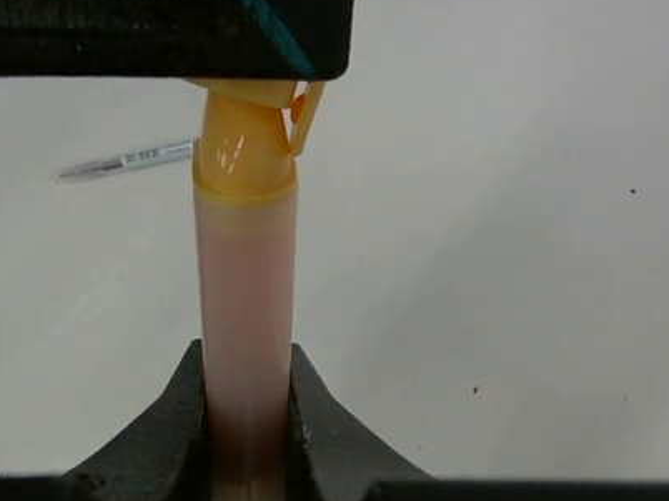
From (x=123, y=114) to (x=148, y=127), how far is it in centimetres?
2.3

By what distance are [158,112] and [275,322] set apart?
14.18 inches

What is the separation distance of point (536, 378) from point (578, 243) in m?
0.076

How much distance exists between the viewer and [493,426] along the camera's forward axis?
32.3 cm

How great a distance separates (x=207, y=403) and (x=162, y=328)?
27.0cm

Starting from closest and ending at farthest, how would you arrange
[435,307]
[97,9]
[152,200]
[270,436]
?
[97,9] < [270,436] < [435,307] < [152,200]

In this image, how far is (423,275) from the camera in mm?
358

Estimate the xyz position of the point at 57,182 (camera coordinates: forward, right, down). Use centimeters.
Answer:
(41.3, -18.3, -4.5)

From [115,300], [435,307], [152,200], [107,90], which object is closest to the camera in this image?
[435,307]

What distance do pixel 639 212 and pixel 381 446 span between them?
1.018 ft

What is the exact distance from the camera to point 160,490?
0.068m

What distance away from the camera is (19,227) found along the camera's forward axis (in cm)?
40.4

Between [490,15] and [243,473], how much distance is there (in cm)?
37.8

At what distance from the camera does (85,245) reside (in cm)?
39.2

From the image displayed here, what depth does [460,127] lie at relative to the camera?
39.1 cm

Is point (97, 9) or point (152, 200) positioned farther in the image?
point (152, 200)

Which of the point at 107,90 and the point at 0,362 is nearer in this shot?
the point at 0,362

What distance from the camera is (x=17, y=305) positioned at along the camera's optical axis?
1.250ft

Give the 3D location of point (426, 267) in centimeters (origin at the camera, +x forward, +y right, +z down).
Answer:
(35.9, 4.9, 0.9)

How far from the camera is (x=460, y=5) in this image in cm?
42.7

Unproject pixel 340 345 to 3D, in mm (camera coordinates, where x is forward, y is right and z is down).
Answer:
(347, 3, 50)

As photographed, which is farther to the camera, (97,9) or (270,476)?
(270,476)

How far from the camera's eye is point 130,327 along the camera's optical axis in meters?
0.366
